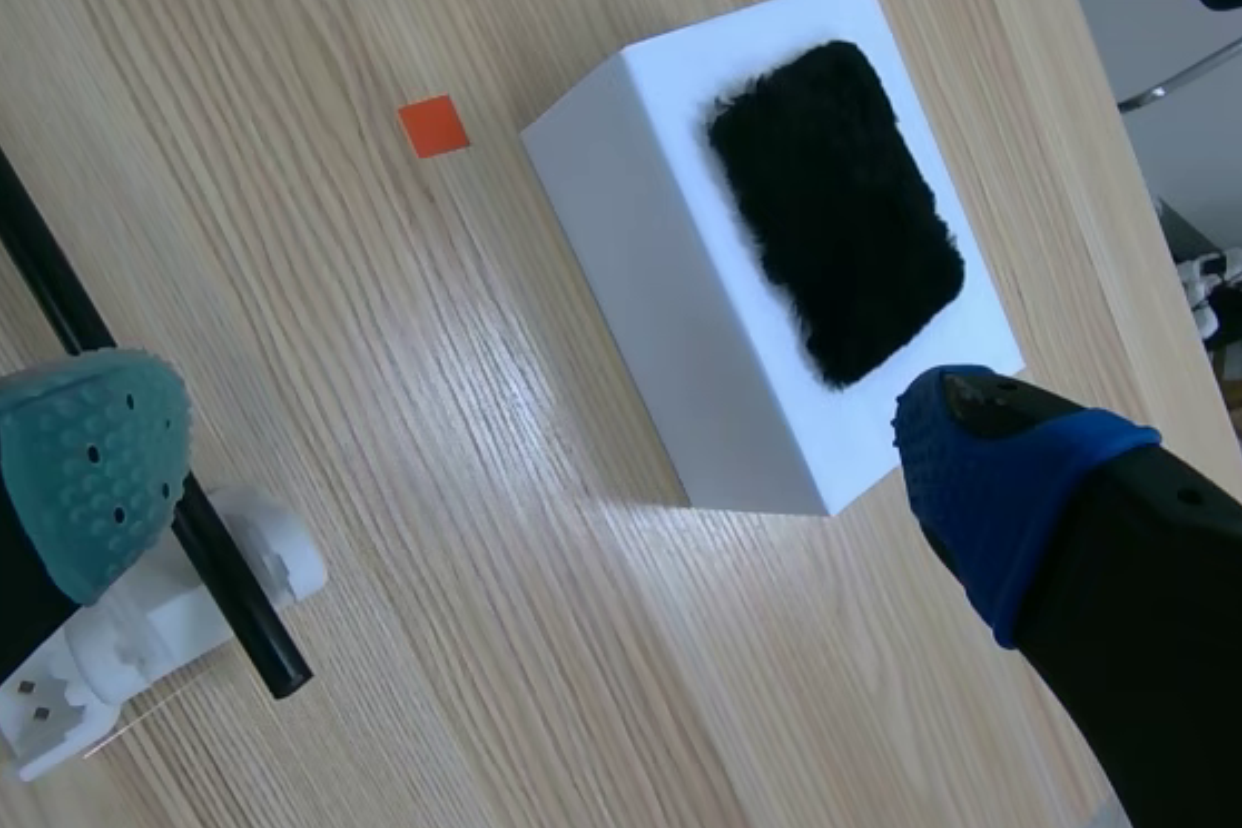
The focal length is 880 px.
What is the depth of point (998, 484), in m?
0.091
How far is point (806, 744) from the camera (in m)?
0.353
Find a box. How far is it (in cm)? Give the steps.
Pixel: (757, 437)
Endpoints: (683, 29), (873, 482)
Span in pixels = sqrt((873 - 683)^2 + (482 - 29)^2) = 491 px
Physical span ≈ 15.1 cm
Distance from the camera = focal length * physical span / span in pixels = 880 * 15.1 / 491 = 27.1 cm
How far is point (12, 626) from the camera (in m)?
0.084
